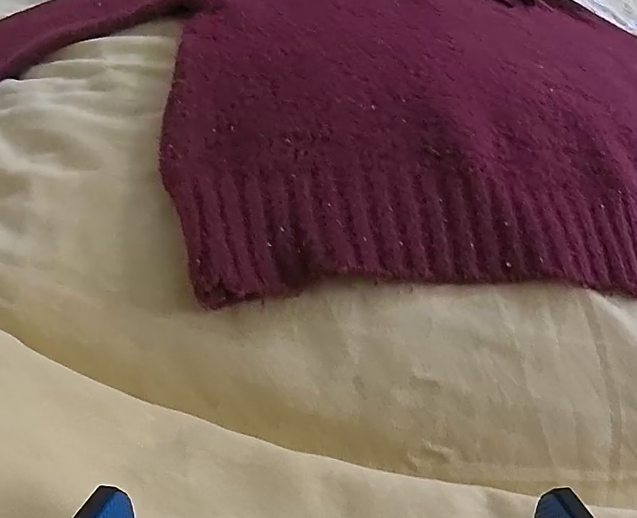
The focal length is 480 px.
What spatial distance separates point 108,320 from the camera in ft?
0.682

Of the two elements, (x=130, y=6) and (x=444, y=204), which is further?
(x=130, y=6)

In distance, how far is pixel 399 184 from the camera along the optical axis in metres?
0.253

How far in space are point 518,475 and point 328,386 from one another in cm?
9.7

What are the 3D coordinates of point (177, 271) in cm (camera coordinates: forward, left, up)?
(22.2, 6.7, -0.4)

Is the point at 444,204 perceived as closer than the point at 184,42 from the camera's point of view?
Yes

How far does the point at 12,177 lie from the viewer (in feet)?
0.847

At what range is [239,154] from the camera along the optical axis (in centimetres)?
25.5

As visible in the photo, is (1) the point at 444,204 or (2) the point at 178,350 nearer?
(2) the point at 178,350

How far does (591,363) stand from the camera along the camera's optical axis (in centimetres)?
20.6

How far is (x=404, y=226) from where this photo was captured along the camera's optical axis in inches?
9.35

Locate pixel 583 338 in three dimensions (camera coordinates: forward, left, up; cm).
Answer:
(21.1, -13.4, -3.5)

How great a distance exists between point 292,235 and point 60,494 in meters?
0.153

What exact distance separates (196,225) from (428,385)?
12.9cm

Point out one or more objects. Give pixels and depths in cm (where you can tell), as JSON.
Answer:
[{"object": "dark red knitted sweater", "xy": [452, 138], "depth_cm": 27.2}, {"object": "yellow bed cover", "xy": [328, 450]}]

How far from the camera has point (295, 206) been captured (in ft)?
0.780

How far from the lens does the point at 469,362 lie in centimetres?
20.6

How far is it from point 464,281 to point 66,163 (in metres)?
0.240
